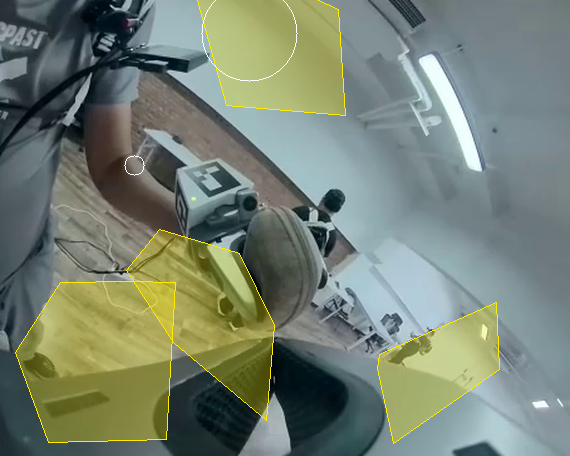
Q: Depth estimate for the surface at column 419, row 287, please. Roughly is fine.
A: 4.4 m
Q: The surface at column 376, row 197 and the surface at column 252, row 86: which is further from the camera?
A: the surface at column 376, row 197
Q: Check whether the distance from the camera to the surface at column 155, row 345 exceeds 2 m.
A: no
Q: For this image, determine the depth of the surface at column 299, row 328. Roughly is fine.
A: 3.0 m
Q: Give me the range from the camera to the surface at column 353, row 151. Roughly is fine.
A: 3.1 m
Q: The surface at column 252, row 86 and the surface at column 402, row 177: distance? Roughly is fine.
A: 3.1 m
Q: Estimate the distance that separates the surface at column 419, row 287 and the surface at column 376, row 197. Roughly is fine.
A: 3.1 m
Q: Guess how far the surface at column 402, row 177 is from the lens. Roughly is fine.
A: 3.4 m
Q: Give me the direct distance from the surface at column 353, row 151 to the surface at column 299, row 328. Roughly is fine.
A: 3.2 m
